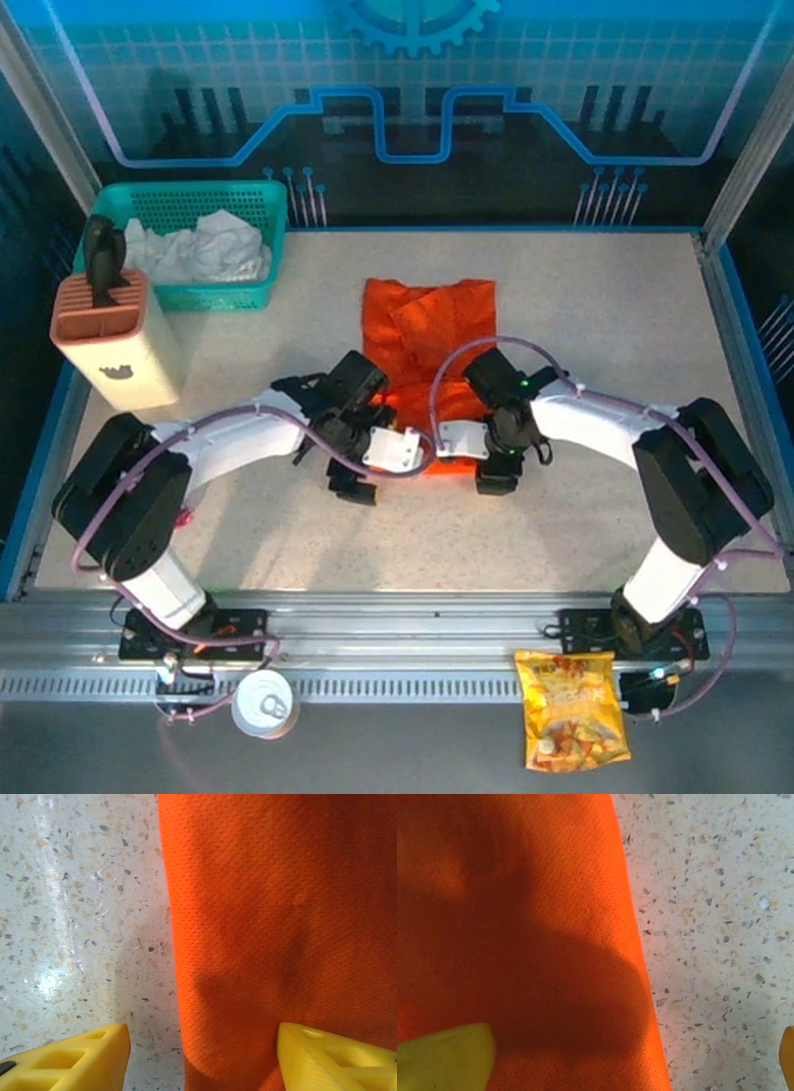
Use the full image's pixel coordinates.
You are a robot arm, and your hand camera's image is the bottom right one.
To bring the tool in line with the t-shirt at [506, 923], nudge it left.
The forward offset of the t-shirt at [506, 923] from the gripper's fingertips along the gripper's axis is 3.7 centimetres.
